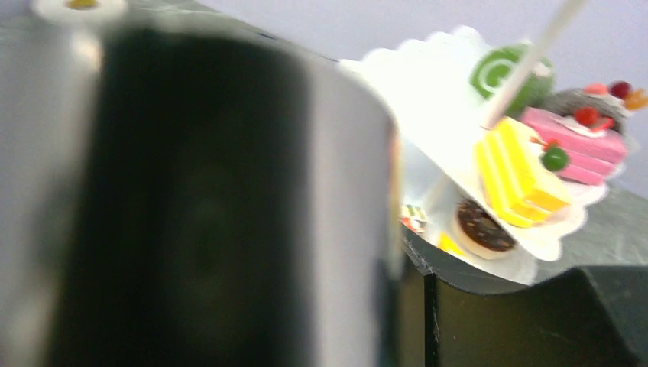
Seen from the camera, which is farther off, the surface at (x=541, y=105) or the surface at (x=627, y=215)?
the surface at (x=627, y=215)

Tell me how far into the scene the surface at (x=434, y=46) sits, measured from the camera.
31.5 centimeters

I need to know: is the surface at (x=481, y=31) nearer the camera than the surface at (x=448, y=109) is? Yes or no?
no

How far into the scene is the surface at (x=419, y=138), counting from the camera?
23.1 centimeters

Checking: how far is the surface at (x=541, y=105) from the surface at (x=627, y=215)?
29.7 centimeters

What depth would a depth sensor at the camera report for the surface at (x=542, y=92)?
26.8 centimeters

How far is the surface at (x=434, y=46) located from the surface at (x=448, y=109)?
8.6 centimeters

